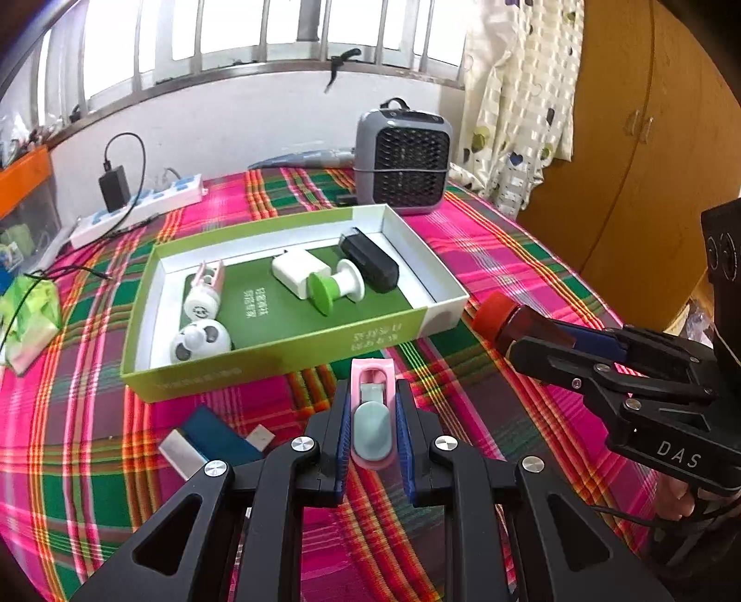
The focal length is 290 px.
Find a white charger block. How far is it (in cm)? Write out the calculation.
Position in the image: (294, 266)
Edges: (285, 286), (312, 255)
Size in pixels = √((312 − 285)² + (286 − 255)²) = 41 px
Actual size ≈ 3.4 cm
Distance = focal length × actual size / size in pixels = 290 × 3.4 / 41 = 24.0 cm
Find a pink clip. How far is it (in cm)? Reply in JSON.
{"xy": [366, 371], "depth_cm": 11.6}
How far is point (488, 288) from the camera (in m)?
0.26
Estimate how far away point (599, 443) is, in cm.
14.9
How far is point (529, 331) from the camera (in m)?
0.13
